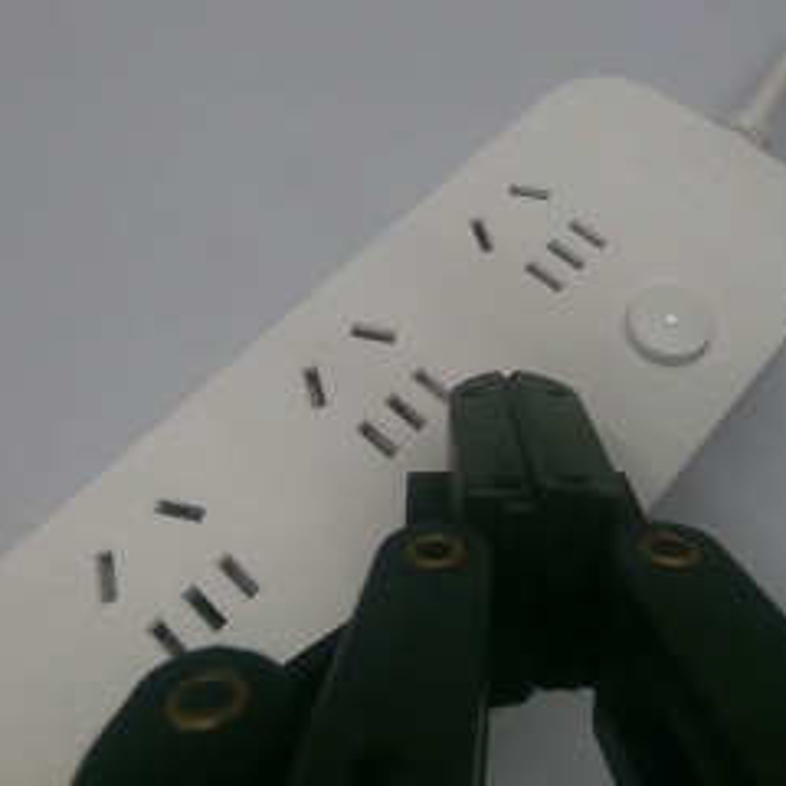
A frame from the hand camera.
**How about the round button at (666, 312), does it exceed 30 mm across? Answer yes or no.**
no

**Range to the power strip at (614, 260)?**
About 13 cm.

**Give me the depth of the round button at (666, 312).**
About 12 cm.

